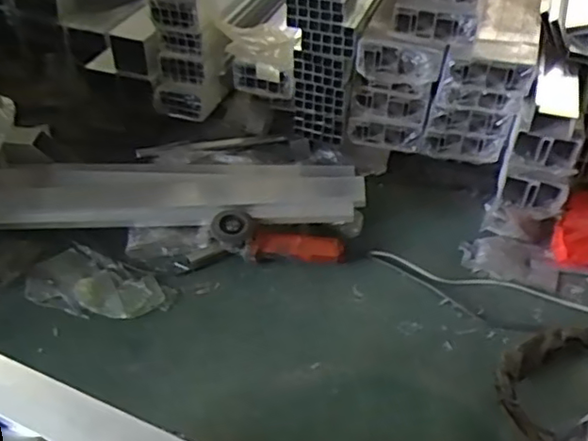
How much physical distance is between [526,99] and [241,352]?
2.577ft

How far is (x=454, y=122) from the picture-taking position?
1405 mm

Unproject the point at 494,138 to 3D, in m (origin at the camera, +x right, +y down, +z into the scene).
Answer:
(0.460, -0.189, 1.418)

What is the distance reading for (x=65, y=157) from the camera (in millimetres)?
1584

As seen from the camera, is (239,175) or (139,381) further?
(239,175)

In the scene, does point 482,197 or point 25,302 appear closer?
point 25,302

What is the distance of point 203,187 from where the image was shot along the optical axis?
54.55 inches

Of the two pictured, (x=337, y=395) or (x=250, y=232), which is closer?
(x=337, y=395)

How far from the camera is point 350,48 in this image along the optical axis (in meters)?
1.349

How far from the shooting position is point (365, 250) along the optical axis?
1365mm

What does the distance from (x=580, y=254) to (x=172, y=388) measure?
2.864ft

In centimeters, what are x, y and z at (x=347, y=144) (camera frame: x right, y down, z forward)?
(13.2, -18.8, 153.0)

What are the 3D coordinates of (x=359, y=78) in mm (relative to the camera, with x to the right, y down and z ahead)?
(150, -325, 1414)

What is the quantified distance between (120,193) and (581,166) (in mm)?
1046

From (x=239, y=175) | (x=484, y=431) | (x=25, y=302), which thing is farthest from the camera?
(x=239, y=175)

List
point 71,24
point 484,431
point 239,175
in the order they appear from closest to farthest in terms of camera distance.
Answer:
point 484,431, point 239,175, point 71,24

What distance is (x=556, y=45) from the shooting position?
1.377 metres

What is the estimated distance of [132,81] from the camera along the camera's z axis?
1661mm

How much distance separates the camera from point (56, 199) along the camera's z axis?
1.433 meters

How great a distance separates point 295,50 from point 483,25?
42.1 centimetres

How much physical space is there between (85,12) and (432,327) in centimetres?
141.2

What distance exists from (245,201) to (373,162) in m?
0.398

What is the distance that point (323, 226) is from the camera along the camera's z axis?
1.323m
